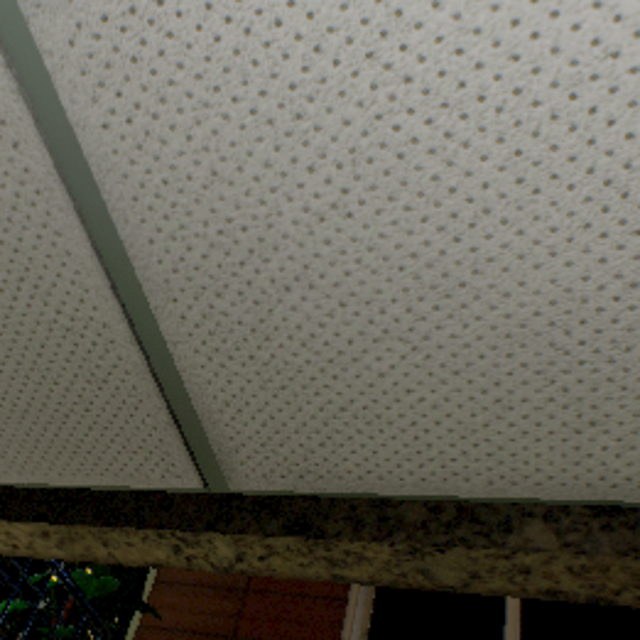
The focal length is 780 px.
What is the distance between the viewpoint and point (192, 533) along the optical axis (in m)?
1.52

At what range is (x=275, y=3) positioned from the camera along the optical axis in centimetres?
95

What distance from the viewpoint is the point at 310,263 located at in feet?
3.81

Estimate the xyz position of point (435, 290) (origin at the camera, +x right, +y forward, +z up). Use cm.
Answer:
(15, 116, 3)

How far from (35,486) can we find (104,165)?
91 centimetres

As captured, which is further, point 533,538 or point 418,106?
point 533,538

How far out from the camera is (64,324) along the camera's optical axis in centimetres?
132

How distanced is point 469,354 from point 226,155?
0.45m

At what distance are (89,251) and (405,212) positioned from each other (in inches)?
18.6

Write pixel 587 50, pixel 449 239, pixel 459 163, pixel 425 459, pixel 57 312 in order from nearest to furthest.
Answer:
pixel 587 50
pixel 459 163
pixel 449 239
pixel 57 312
pixel 425 459

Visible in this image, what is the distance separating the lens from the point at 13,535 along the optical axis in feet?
5.49

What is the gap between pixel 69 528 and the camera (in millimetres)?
1602

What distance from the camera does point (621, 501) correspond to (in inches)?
55.0

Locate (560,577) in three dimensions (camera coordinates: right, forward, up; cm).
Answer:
(40, 140, -45)

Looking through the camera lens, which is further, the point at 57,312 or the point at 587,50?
the point at 57,312

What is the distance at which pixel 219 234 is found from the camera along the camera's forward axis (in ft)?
3.77

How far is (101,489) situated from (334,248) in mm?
851

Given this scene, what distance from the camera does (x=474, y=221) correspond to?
108 centimetres

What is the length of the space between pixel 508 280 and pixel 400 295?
0.45 ft

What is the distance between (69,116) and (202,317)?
36 centimetres

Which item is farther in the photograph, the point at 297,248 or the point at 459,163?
the point at 297,248

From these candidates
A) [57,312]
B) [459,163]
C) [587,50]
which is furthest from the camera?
[57,312]

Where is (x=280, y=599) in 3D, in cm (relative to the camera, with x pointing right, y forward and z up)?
(-35, 703, -260)
